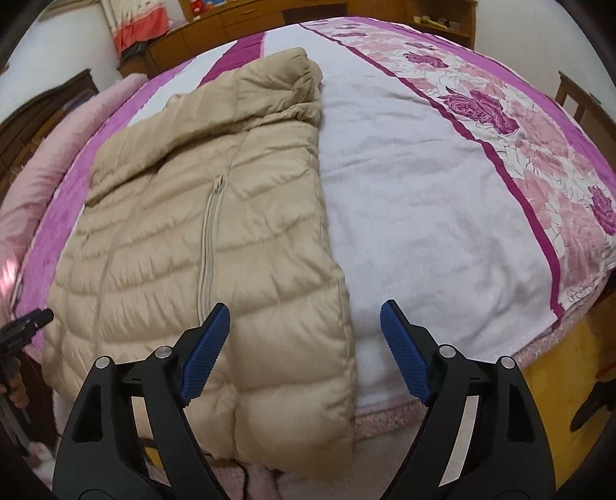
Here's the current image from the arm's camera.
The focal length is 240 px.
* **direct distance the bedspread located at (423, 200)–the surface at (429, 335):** 0.121 meters
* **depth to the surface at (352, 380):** 0.102 meters
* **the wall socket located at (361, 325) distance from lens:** not in this picture
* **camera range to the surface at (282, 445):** 0.090 meters
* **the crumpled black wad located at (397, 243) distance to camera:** can't see any crumpled black wad
